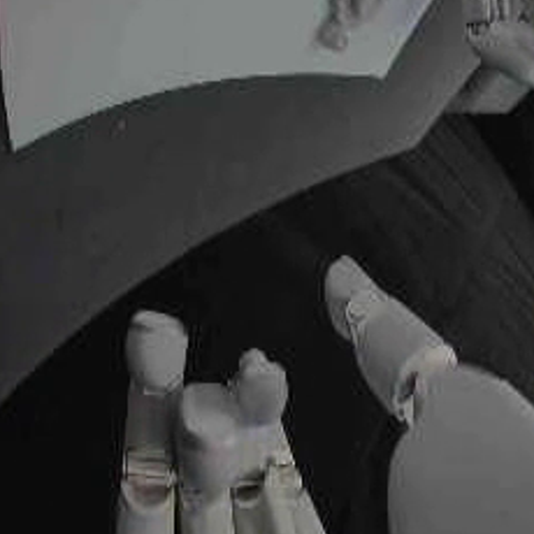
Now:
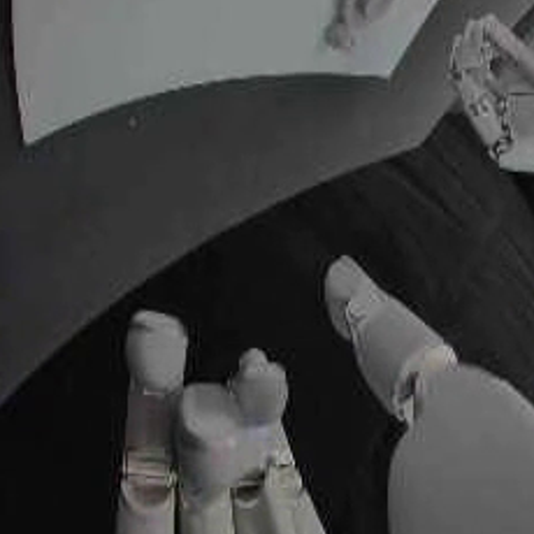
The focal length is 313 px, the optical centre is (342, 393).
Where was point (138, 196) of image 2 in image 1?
[132, 197]
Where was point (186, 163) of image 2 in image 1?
[181, 164]
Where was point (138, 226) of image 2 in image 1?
[132, 227]
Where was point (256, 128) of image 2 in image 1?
[250, 129]
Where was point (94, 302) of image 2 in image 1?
[89, 304]
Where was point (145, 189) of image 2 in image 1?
[139, 190]
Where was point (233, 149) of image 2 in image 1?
[227, 150]
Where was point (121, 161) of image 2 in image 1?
[115, 162]
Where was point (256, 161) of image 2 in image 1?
[251, 162]
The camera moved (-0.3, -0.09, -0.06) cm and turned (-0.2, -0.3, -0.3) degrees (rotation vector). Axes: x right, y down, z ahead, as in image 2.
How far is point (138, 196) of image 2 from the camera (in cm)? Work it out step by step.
Same point in image 1: (132, 197)
Lens distortion: too large to triangulate
Depth by eye: about 19.1 cm
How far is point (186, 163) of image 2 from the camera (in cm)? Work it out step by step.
Same point in image 1: (181, 164)
Lens distortion: too large to triangulate
Depth by eye: about 21.1 cm
